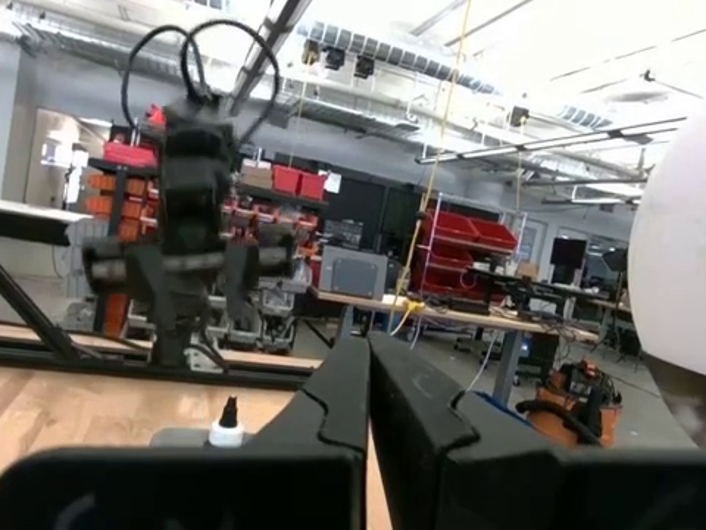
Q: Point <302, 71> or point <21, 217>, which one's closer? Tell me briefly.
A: Looking at point <21, 217> and point <302, 71>, what sits nearer the lens is point <21, 217>.
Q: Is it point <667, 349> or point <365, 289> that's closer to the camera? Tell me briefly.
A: For point <667, 349> versus point <365, 289>, closer to the camera is point <667, 349>.
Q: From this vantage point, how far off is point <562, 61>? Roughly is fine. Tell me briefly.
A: In camera coordinates, point <562, 61> has a depth of 4.4 m.
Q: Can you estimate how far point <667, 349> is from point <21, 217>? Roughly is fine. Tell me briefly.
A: distance from point <21, 217> to point <667, 349> is roughly 4.2 m
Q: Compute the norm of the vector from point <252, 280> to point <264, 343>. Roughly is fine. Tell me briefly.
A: Measured in 3D, the distance from point <252, 280> to point <264, 343> is 1.9 m.
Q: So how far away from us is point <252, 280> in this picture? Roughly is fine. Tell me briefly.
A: The z-distance from the camera to point <252, 280> is 0.4 m.
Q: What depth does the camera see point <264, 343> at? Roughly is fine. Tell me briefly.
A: The depth of point <264, 343> is 2.3 m.
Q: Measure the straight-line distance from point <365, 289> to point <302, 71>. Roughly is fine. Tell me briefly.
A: The vector from point <365, 289> to point <302, 71> has a length of 3.0 m.
